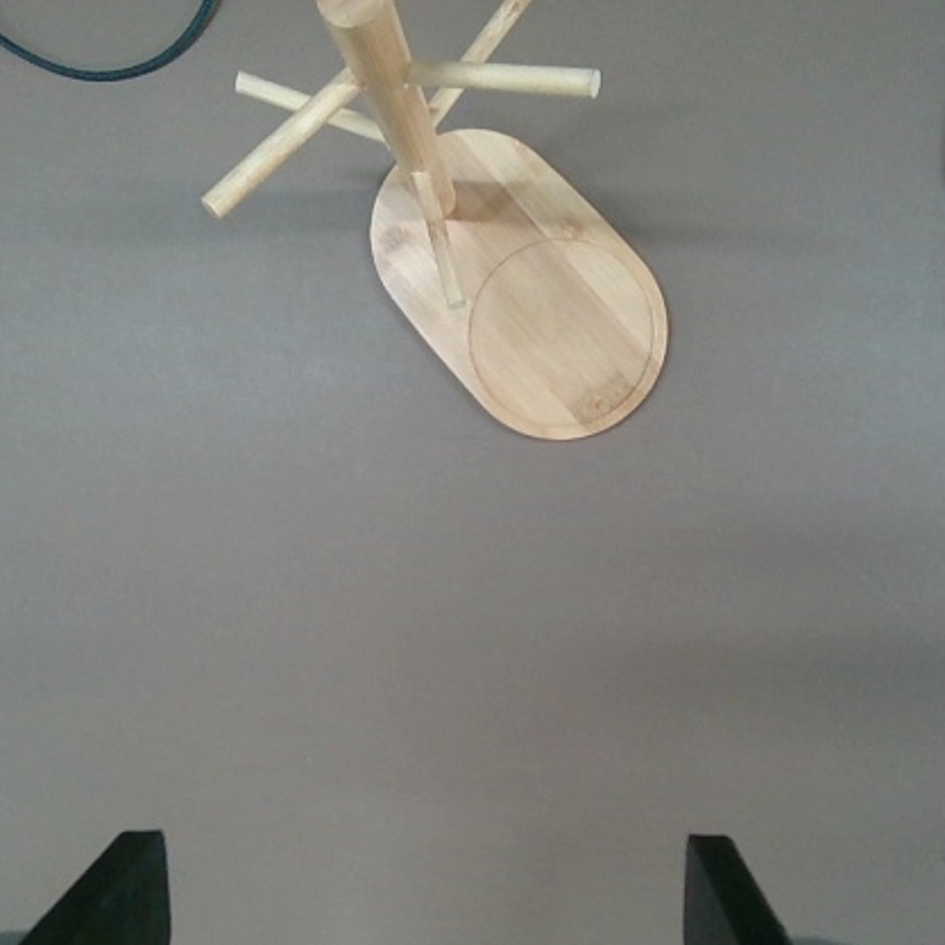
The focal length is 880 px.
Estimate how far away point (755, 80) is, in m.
0.551
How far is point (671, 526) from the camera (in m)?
0.595
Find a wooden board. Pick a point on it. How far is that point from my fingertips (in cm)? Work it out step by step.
Where the fingertips would meet: at (425, 885), depth ≈ 16.4 cm
Wooden board: at (556, 341), depth ≈ 57.1 cm
Forward = object depth - fingertip depth = 57.1 - 16.4 = 40.7 cm
Right of the fingertips ≈ 5.9 cm
Down from the fingertips ≈ -20.1 cm
Total distance = √(forward² + right² + down²) = √(40.7² + 5.9² + (-20.1)²) = 45.8 cm
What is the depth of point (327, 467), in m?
0.601
